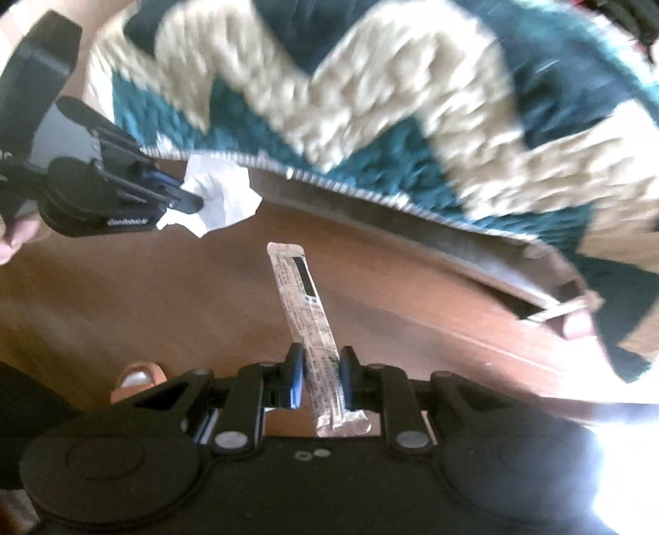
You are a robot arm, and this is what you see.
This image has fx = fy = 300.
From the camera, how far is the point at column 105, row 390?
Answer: The point at column 105, row 390 sits about 44.1 cm away.
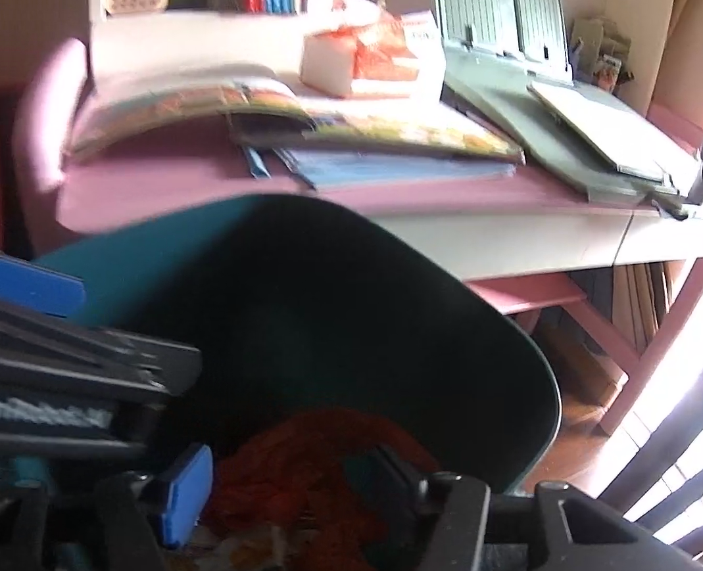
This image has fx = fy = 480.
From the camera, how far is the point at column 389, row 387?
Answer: The point at column 389, row 387 sits about 30.6 cm away.
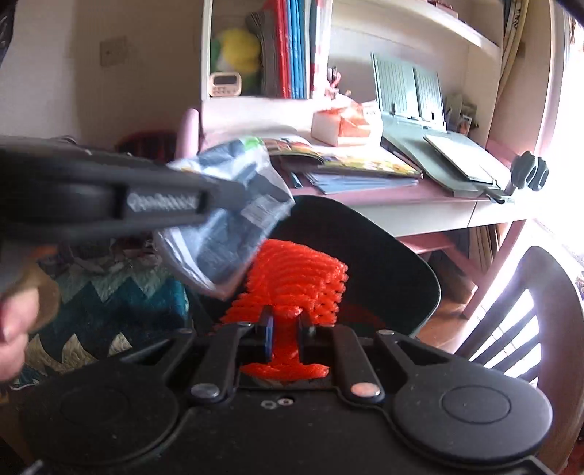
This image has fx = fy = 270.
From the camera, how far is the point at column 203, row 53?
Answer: The point at column 203, row 53 sits about 47.8 cm away.
